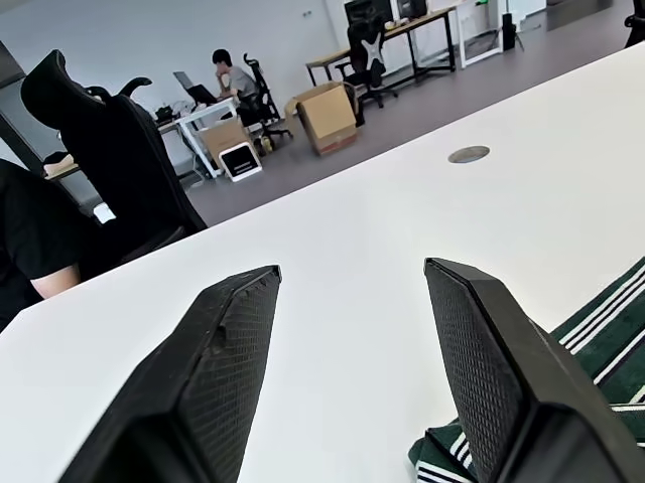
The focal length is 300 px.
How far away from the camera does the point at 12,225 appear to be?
737 millimetres

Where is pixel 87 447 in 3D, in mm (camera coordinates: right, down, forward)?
(-38, 29, 46)

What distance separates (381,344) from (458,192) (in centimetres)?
23.4

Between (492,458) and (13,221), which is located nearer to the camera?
(492,458)

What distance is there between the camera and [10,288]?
77.5 centimetres

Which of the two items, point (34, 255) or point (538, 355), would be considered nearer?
point (538, 355)

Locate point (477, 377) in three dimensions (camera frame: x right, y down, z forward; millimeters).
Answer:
(31, 26, 66)

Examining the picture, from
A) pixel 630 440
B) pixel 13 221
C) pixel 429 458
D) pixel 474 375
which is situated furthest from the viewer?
pixel 13 221

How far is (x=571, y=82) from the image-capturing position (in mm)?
513

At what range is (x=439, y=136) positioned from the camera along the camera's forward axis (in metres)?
0.510

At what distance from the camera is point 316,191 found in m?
0.497

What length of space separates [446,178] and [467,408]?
1.259 feet

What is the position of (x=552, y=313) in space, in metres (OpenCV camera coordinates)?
(0.154, 0.038, 0.214)

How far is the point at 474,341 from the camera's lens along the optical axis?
0.066m

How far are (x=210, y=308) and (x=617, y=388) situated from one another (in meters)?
0.215

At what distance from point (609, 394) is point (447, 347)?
5.93 inches

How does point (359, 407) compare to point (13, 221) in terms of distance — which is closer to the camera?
point (359, 407)

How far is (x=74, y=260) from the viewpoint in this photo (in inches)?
31.68

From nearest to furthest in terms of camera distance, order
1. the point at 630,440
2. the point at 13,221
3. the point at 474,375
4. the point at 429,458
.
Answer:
the point at 630,440 < the point at 474,375 < the point at 429,458 < the point at 13,221

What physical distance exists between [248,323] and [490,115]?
58.3 cm

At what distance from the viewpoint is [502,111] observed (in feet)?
1.670

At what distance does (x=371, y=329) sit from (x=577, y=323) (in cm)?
14.0

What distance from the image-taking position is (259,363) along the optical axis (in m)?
0.083
